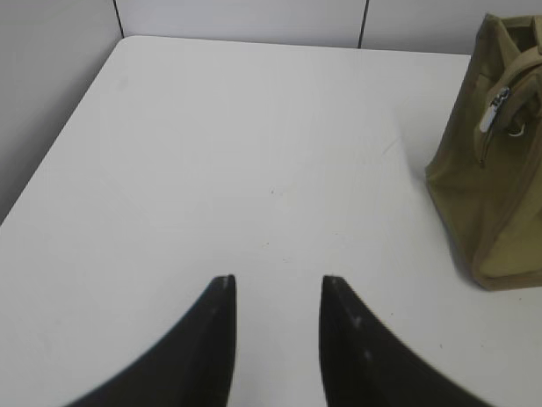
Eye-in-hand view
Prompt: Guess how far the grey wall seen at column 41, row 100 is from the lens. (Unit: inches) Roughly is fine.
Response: 21 in

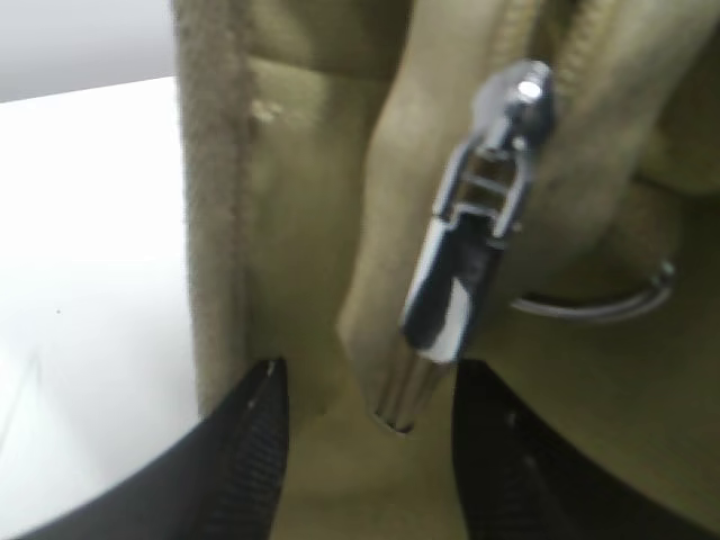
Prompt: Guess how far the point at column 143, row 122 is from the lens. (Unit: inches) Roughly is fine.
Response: 13 in

